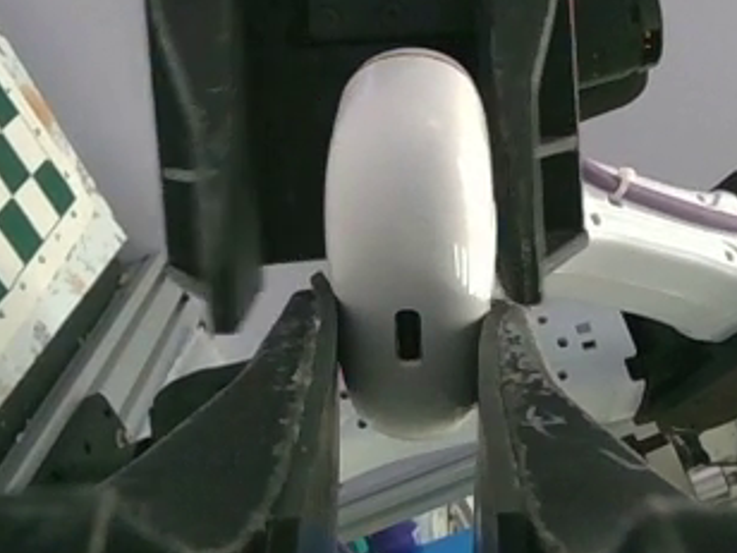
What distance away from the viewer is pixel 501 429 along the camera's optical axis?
9.6 centimetres

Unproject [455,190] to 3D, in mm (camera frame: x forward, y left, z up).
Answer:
(129, -11, 11)

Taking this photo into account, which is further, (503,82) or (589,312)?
(589,312)

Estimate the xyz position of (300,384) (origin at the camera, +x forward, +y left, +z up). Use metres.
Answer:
(0.108, 0.007, -0.011)

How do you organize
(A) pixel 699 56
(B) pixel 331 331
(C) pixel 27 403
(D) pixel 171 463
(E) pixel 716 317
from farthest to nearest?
(A) pixel 699 56, (C) pixel 27 403, (E) pixel 716 317, (B) pixel 331 331, (D) pixel 171 463

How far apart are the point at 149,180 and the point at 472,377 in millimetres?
744

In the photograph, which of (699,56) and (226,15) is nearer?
(226,15)

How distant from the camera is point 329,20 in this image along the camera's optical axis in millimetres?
234

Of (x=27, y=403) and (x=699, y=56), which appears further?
(x=699, y=56)

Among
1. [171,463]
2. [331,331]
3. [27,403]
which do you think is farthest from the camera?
[27,403]

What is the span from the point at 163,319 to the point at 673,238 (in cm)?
48.5

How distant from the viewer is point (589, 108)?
358mm

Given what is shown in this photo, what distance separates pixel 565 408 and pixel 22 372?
1.908ft

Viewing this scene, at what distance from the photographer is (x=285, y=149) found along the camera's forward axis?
239 mm

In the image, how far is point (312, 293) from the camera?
14.2 cm

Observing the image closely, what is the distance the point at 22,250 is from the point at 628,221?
41.4 cm

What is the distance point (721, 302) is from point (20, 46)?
57.7 cm

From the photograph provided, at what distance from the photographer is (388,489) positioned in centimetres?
90.3

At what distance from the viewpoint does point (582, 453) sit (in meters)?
0.088

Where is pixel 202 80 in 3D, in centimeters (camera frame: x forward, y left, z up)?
(19.6, 3.2, 3.8)

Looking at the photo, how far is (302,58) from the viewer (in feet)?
0.780

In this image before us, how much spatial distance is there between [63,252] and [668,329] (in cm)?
41.9

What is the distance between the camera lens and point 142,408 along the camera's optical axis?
749mm
